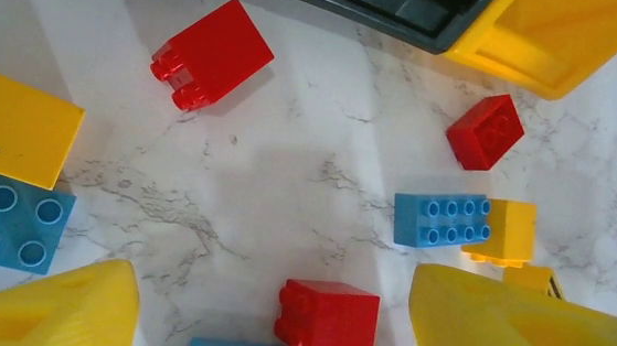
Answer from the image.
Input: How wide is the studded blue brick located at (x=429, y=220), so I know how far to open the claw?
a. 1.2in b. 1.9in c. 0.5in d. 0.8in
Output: a
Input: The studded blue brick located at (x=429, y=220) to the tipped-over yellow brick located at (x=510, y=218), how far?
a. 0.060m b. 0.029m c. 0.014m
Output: a
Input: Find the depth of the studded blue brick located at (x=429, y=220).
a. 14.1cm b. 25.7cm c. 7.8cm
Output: b
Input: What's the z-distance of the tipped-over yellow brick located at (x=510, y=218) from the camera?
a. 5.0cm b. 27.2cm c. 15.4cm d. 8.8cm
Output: b
